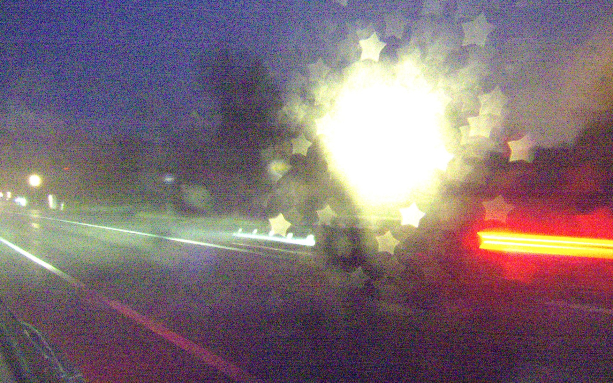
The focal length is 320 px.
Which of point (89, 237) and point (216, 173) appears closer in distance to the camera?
point (89, 237)

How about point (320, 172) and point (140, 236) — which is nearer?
point (140, 236)

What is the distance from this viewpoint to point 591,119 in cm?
3166

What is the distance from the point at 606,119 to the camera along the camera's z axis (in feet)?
103

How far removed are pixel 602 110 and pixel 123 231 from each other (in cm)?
4254

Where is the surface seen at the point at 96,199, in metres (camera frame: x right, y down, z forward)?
(-28.25, 1.24, 43.92)

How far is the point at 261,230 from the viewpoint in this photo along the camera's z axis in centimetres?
1410

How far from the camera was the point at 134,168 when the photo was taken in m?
47.3

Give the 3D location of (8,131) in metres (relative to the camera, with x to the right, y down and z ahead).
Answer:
(-2.84, -0.55, 3.09)

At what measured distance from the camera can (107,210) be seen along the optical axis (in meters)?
38.3

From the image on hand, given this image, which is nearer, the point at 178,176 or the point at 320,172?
the point at 178,176

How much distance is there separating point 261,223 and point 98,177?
154ft

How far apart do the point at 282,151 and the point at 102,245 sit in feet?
114

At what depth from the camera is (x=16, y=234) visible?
531 inches

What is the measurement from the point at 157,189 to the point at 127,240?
97.4ft

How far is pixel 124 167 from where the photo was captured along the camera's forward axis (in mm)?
43840

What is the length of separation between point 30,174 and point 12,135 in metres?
77.7

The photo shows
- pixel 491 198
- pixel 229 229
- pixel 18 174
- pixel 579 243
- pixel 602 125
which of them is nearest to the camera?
pixel 579 243

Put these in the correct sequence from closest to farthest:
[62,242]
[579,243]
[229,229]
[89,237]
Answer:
[579,243] → [62,242] → [89,237] → [229,229]

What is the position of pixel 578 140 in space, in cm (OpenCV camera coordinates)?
(3374, -590, 3881)

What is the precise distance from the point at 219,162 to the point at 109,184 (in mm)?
18061

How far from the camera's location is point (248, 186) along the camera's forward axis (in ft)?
126

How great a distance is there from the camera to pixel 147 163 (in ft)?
145
